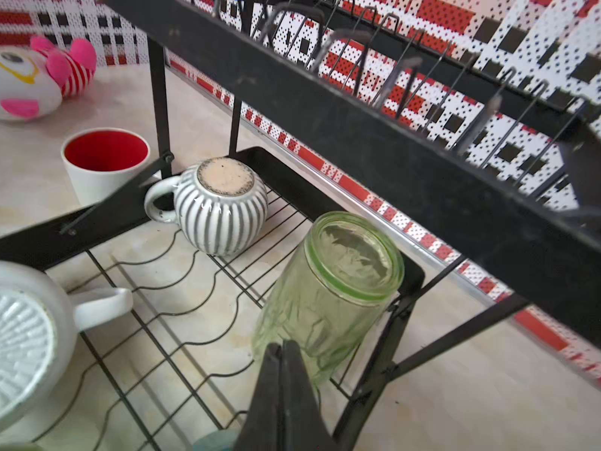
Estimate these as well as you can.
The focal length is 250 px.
Where along the depth axis is the surface at (99, 233), counting from the camera? Answer in millimetres. Format: JSON

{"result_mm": 236}

Along the camera's optical axis, how much farther is the surface at (256, 304) than the surface at (277, 376)? Answer in millimetres. Format: JSON

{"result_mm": 196}

Is the surface at (511, 367) nearer to the camera than the surface at (210, 207), or the other way round? Format: JSON

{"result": "surface at (210, 207)"}

From the camera's viewpoint, is the surface at (156, 418) closer in than the surface at (44, 149)? Format: JSON

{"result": true}

I'd like to know the distance between the surface at (99, 233) and the surface at (44, 149). Answer in millimetres. Format: JSON

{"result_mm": 232}

